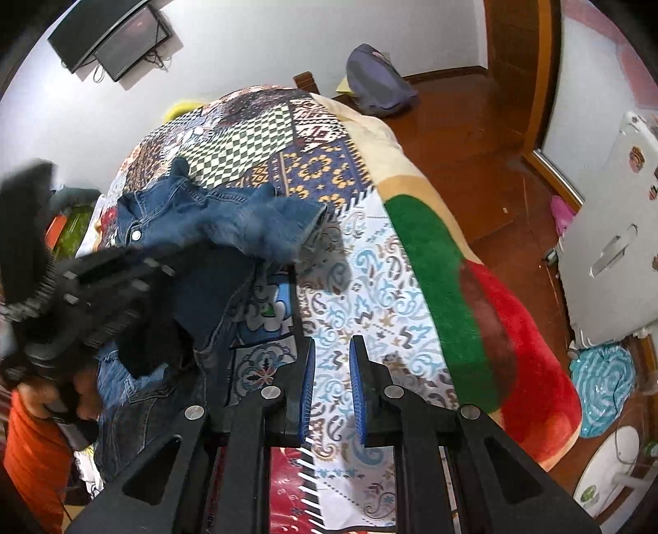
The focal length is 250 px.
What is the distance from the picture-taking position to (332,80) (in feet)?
3.983

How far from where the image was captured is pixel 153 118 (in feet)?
3.278

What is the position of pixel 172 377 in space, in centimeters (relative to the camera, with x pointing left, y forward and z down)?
(14.3, 18.0, 8.9)

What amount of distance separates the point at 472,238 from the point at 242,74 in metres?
1.443

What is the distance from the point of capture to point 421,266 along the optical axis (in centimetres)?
16.8

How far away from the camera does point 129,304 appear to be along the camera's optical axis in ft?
0.314

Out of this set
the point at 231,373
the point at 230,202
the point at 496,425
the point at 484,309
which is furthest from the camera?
the point at 230,202

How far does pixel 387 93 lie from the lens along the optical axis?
3.520ft

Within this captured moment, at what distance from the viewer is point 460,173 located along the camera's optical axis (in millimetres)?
897

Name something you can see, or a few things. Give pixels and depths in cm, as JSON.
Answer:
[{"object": "grey bag", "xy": [381, 82], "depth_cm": 105.0}, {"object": "wooden floor", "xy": [473, 136], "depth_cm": 96.8}]

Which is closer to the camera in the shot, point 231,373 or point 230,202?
point 231,373

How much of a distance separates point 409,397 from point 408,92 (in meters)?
1.517

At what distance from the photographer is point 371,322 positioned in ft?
0.589

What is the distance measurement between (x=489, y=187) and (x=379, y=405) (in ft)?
3.477

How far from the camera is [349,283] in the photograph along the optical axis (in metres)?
0.203

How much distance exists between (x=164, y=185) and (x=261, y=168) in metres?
0.180

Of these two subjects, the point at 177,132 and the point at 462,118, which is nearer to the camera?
the point at 177,132

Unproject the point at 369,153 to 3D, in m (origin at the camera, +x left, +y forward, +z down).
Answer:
(-0.042, 0.261, -0.142)
